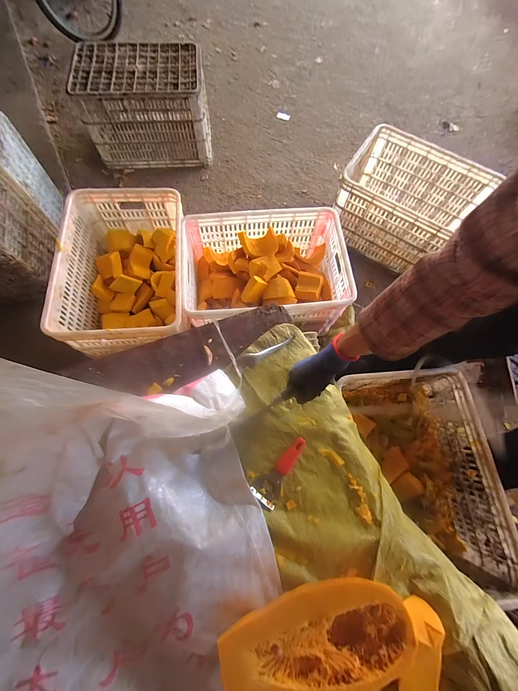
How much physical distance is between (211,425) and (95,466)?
0.713ft

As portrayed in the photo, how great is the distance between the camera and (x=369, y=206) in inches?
39.89

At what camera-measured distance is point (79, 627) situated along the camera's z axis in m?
0.470

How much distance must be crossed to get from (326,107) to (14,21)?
1.960 metres

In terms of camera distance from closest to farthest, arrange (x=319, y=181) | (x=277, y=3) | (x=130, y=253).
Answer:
1. (x=130, y=253)
2. (x=319, y=181)
3. (x=277, y=3)

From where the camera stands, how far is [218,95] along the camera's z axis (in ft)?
4.900

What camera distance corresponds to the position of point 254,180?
134.6 cm

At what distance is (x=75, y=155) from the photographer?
1.322 meters

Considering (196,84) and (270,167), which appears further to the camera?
(270,167)

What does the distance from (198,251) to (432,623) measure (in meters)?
1.156

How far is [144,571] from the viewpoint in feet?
1.527

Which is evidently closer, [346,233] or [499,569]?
[499,569]

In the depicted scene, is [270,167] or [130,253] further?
[270,167]

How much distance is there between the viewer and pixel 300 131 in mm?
1485

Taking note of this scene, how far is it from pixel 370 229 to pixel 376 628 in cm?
117.3

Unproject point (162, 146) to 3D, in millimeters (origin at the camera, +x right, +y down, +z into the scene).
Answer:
(-456, -944, 1251)

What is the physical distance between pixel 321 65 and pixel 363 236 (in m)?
1.319

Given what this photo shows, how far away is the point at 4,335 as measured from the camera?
106.6 cm

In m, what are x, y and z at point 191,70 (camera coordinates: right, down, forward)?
(-0.279, -1.143, 1.098)

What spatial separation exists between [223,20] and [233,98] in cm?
67.9

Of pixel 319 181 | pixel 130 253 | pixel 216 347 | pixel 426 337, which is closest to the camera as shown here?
pixel 426 337

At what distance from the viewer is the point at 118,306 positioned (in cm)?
97.2

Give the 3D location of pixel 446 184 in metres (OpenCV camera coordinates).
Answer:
(0.779, -0.668, 1.097)
